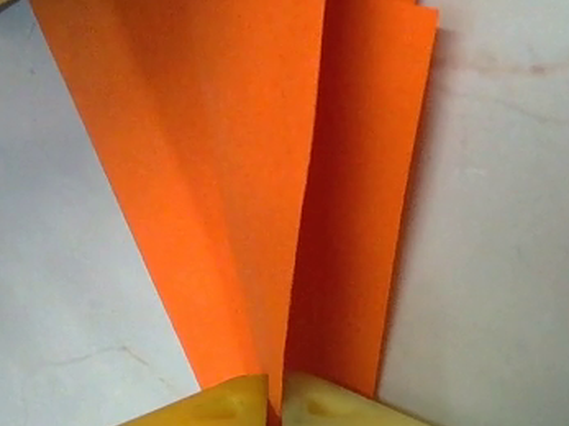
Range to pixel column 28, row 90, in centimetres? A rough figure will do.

~14 cm

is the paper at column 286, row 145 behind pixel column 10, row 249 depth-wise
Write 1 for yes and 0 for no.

0

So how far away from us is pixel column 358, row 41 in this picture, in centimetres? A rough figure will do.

~8 cm

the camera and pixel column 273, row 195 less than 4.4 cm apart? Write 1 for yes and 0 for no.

0

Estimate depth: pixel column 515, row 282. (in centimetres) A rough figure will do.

~7 cm

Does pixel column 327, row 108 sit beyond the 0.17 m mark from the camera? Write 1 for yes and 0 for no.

0

